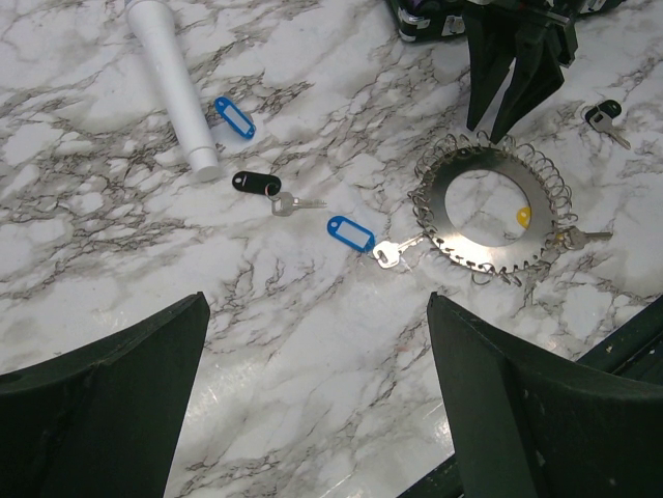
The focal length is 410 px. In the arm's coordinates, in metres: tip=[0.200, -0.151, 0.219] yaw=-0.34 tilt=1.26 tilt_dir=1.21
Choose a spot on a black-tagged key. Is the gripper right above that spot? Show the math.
Black-tagged key: pixel (247, 182)
Going straight down, the gripper lands at: (316, 368)
Gap right in the picture ≈ -0.069 m
Gap up in the picture ≈ 0.174 m
Picture right, in the arm's axes = (cos(yaw), sin(yaw)) = (cos(-0.34), sin(-0.34)) = (0.943, -0.333)
Picture up, in the arm's axes = (-sin(yaw), cos(yaw)) = (0.333, 0.943)
Move = gap right * picture right + gap up * picture up = -0.069 * (0.943, -0.333) + 0.174 * (0.333, 0.943) = (-0.007, 0.187) m
Target = tip + move = (0.200, -0.151) + (-0.007, 0.187) = (0.193, 0.036) m
Distance to move = sqrt((-0.007)^2 + 0.187^2) = 0.187 m
Lined up (within 0.02 m)? 0.187 >= 0.02, so no
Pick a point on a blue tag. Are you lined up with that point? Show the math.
Blue tag: pixel (342, 228)
Going straight down, the gripper lands at: (316, 368)
Gap right in the picture ≈ 0.023 m
Gap up in the picture ≈ 0.127 m
Picture right, in the arm's axes = (cos(yaw), sin(yaw)) = (cos(-0.34), sin(-0.34)) = (0.943, -0.333)
Picture up, in the arm's axes = (-sin(yaw), cos(yaw)) = (0.333, 0.943)
Move = gap right * picture right + gap up * picture up = 0.023 * (0.943, -0.333) + 0.127 * (0.333, 0.943) = (0.064, 0.112) m
Target = tip + move = (0.200, -0.151) + (0.064, 0.112) = (0.264, -0.039) m
Distance to move = sqrt(0.064^2 + 0.112^2) = 0.129 m
Lined up (within 0.02 m)? 0.129 >= 0.02, so no
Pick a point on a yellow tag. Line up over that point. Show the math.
Yellow tag: pixel (523, 213)
Going straight down, the gripper lands at: (316, 368)
Gap right in the picture ≈ 0.205 m
Gap up in the picture ≈ 0.149 m
Picture right, in the arm's axes = (cos(yaw), sin(yaw)) = (cos(-0.34), sin(-0.34)) = (0.943, -0.333)
Picture up, in the arm's axes = (-sin(yaw), cos(yaw)) = (0.333, 0.943)
Move = gap right * picture right + gap up * picture up = 0.205 * (0.943, -0.333) + 0.149 * (0.333, 0.943) = (0.243, 0.072) m
Target = tip + move = (0.200, -0.151) + (0.243, 0.072) = (0.443, -0.079) m
Distance to move = sqrt(0.243^2 + 0.072^2) = 0.253 m
Lined up before the move (within 0.02 m)? 0.253 >= 0.02, so no
